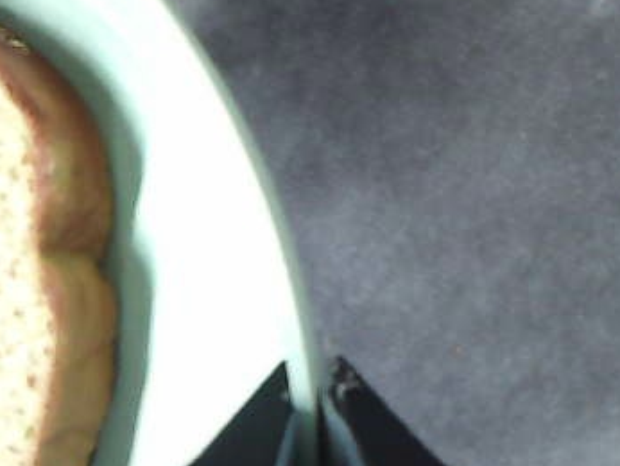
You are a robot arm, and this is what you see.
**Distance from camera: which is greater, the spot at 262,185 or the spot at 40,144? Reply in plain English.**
The farther one is the spot at 40,144.

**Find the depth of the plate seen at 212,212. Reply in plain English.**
I'd estimate 5.8 inches.

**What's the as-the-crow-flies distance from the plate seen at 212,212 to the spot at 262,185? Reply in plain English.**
My estimate is 1.6 inches.

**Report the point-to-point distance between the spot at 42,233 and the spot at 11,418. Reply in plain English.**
They're about 1.5 inches apart.

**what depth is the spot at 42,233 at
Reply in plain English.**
The depth is 6.1 inches.

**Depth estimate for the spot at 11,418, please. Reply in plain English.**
6.3 inches, roughly.

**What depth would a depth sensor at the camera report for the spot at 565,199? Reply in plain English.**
Approximately 9.3 inches.

